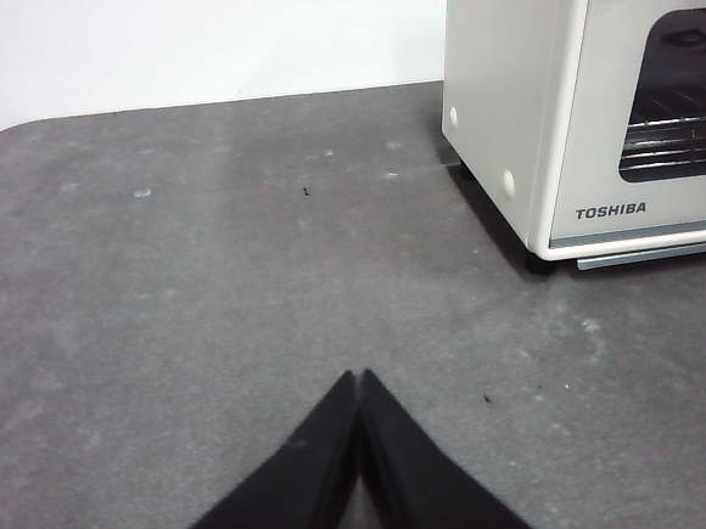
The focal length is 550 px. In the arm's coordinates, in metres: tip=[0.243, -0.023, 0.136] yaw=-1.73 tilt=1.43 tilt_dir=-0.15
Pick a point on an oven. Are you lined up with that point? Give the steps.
Oven: at (545, 106)
Going straight down, the gripper lands: below the image
Error right in the image ≈ 0.095 m
Error up in the image ≈ 0.189 m
Image right, in the arm's axes = (cos(yaw), sin(yaw)) = (cos(-1.73), sin(-1.73)) = (-0.159, -0.987)
Image up, in the arm's axes = (-sin(yaw), cos(yaw)) = (0.987, -0.159)
Move = error right × image right + error up × image up = 0.095 × (-0.159, -0.987) + 0.189 × (0.987, -0.159) = (0.171, -0.124) m
Goal = tip + move = (0.243, -0.023) + (0.171, -0.124) = (0.414, -0.147) m
Distance to move = √(0.171² + (-0.124)²) = 0.211 m
Lined up (within 0.02 m)? 0.211 ≥ 0.02, so no
